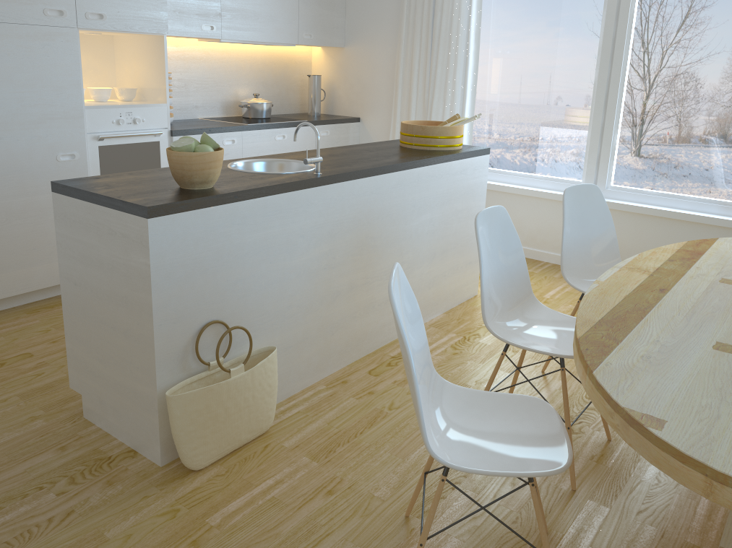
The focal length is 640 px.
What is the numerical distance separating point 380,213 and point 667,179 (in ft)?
7.80

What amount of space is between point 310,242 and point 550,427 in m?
1.30

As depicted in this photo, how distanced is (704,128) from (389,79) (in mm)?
2466

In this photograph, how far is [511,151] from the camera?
4.96m

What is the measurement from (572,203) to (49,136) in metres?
2.81

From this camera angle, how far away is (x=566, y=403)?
229 centimetres

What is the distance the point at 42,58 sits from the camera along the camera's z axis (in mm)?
3374

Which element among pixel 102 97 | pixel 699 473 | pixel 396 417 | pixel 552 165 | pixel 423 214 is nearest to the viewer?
pixel 699 473

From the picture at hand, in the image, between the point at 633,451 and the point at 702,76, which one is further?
the point at 702,76

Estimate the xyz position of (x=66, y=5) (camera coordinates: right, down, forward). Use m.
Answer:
(-1.63, -1.46, 3.41)

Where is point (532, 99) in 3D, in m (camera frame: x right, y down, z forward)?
(1.26, -1.32, 4.76)

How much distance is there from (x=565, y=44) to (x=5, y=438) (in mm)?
4152

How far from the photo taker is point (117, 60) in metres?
4.29

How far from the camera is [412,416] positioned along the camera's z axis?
2706 mm

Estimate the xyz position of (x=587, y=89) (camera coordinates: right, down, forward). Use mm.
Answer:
(1586, -1322, 4498)

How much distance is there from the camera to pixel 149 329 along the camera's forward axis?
2.17 metres

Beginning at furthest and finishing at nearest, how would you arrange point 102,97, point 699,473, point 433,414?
1. point 102,97
2. point 433,414
3. point 699,473

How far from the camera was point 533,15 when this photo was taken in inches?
181

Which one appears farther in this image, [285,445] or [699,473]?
[285,445]

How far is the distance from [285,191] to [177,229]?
1.71 ft

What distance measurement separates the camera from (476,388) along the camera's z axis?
296cm

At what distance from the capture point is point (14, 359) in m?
3.06

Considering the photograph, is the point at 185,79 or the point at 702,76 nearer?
the point at 702,76
